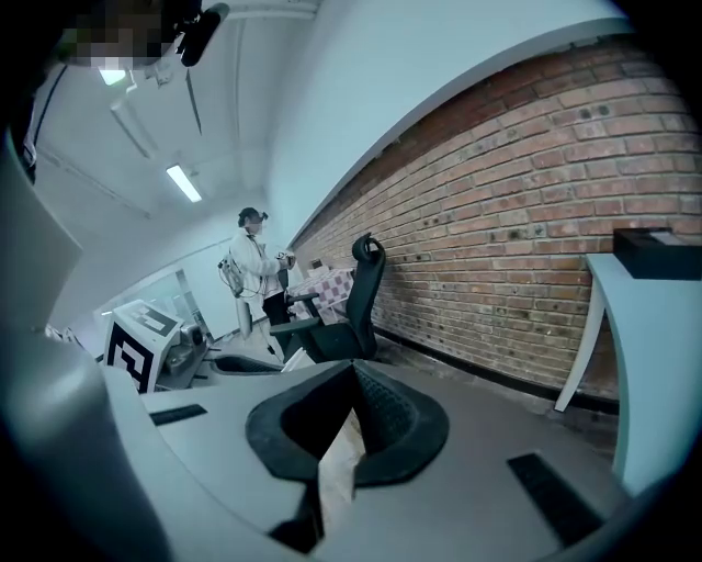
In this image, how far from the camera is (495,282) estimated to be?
610 millimetres

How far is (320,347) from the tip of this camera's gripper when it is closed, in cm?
99.7

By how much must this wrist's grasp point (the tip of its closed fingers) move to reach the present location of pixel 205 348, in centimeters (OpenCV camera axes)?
(-16.9, 3.1, 4.4)

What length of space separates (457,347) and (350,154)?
54.25 inches

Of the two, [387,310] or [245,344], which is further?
[245,344]

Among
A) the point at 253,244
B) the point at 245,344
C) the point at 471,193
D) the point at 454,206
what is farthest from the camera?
the point at 245,344

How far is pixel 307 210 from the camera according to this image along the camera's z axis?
68.21 inches

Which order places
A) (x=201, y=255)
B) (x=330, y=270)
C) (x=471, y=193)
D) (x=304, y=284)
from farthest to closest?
(x=201, y=255), (x=330, y=270), (x=304, y=284), (x=471, y=193)

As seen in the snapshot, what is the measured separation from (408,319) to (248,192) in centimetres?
444.1

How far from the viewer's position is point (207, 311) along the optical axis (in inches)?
120.78

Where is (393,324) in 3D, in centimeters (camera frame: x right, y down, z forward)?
(37.2, 41.7, 145.3)

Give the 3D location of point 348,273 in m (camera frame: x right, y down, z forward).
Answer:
(-0.041, -0.048, 1.625)

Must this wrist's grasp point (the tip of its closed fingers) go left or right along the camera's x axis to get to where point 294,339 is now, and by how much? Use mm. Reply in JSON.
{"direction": "left", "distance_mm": 438}

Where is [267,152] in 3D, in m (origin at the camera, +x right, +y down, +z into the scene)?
(-1.490, -2.213, 2.279)

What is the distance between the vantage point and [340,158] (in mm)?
945

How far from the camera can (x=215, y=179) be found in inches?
95.86

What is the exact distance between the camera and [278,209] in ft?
9.648

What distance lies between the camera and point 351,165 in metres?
0.895

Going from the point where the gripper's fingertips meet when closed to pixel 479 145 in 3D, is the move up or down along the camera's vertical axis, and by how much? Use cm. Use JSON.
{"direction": "up", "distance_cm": 57.0}

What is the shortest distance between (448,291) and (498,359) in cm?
49.1

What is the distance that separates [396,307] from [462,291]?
612mm

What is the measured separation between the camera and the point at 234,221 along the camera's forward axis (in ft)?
10.927

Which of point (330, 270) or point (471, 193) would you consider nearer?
point (471, 193)

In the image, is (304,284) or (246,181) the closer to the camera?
(304,284)

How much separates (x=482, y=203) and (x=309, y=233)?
7.176 ft

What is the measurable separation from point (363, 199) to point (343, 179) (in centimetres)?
20.0

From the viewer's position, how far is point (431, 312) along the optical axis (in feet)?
3.328
